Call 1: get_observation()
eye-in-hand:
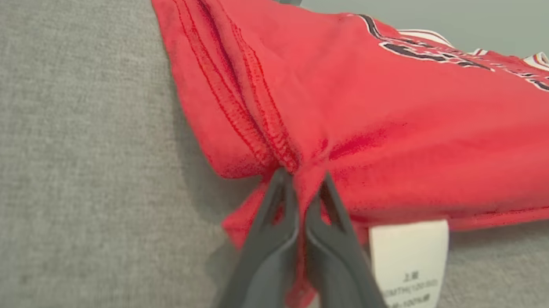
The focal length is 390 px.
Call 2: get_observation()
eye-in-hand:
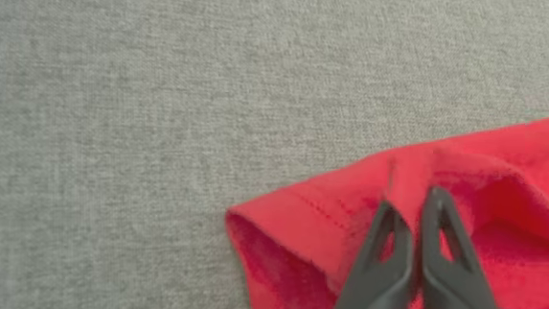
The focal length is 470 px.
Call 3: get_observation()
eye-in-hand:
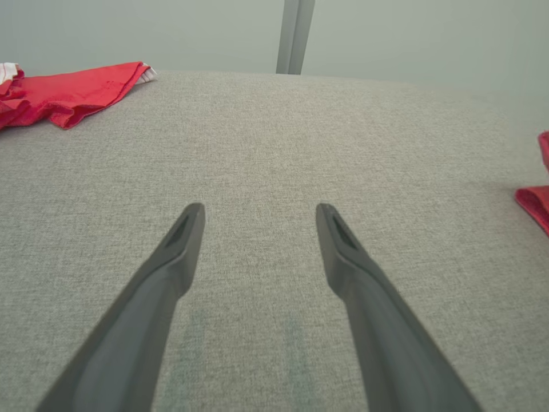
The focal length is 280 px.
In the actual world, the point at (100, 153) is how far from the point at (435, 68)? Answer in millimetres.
roughly 870 mm
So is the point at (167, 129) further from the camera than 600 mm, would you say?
no
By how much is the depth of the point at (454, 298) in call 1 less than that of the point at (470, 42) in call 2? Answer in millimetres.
65 mm
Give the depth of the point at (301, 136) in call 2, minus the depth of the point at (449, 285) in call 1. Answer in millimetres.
23 mm
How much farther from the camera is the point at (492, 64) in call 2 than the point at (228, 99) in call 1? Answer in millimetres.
58 mm
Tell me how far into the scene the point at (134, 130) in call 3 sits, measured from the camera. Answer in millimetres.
roughly 232 mm
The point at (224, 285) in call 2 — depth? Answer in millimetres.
roughly 131 mm
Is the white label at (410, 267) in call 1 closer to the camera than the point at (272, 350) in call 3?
yes
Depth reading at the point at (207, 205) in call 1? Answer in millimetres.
roughly 122 mm
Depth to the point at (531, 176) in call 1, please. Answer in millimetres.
roughly 139 mm
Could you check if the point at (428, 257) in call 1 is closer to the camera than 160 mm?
yes
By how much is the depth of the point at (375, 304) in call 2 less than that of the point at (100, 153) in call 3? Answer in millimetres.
135 mm
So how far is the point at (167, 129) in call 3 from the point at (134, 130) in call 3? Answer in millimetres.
roughly 28 mm
